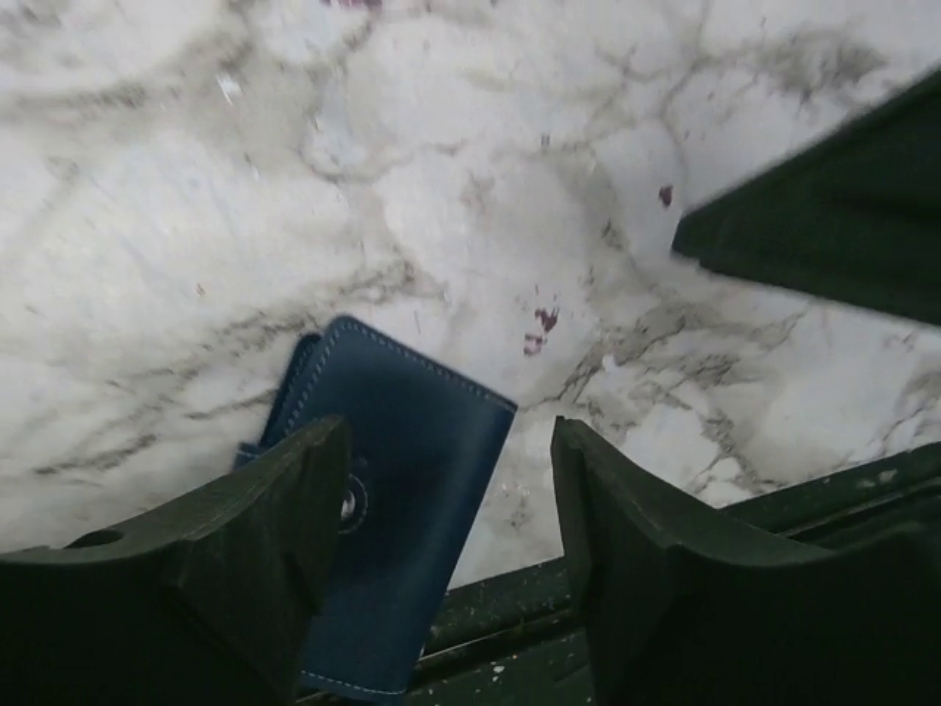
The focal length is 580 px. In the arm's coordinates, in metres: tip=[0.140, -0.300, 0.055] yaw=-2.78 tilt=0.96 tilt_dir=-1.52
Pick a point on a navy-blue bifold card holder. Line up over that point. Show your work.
Navy-blue bifold card holder: at (430, 430)
Going straight down, the gripper lands at: (409, 422)
Error right in the picture ≈ 0.007 m
Error up in the picture ≈ -0.003 m
Picture right, in the arm's axes = (cos(yaw), sin(yaw)) = (cos(-2.78), sin(-2.78)) = (-0.935, -0.354)
Picture up, in the arm's axes = (-sin(yaw), cos(yaw)) = (0.354, -0.935)
Move = error right · picture right + error up · picture up = 0.007 · (-0.935, -0.354) + (-0.003) · (0.354, -0.935) = (-0.008, 0.000) m
Target = tip + move = (0.140, -0.300) + (-0.008, 0.000) = (0.132, -0.300) m
Length of the move = √((-0.008)² + 0.000²) = 0.008 m
Lined up before the move (within 0.02 m)? 0.008 < 0.02, so yes
